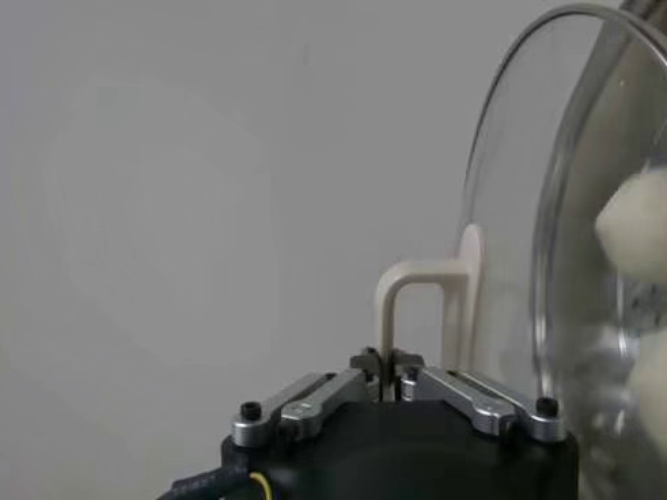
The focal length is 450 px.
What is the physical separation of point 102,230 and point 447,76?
461 millimetres

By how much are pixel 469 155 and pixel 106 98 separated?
0.439 meters

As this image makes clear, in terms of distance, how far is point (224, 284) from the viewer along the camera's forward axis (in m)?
0.571

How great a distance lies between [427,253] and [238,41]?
334 mm

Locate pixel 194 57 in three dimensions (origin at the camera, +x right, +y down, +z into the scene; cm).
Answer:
(-16.2, -22.6, 53.7)

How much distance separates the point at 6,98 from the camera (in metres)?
0.565

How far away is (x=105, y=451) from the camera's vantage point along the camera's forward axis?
63.2cm

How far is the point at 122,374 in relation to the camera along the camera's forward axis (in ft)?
1.993

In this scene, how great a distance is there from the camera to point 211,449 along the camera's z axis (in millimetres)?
610

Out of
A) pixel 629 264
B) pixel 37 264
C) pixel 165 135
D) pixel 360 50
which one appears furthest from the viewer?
pixel 37 264

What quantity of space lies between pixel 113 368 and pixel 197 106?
0.359 meters

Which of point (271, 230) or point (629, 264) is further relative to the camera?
point (271, 230)

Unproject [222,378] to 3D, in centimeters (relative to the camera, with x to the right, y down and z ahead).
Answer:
(-14.5, 16.8, 59.2)

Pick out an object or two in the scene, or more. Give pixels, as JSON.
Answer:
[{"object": "cover", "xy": [535, 204]}]

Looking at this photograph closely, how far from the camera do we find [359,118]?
0.524 m

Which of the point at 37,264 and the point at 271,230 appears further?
the point at 37,264

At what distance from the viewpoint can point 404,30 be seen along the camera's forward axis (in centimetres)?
50.4

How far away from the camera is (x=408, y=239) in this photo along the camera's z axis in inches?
21.13
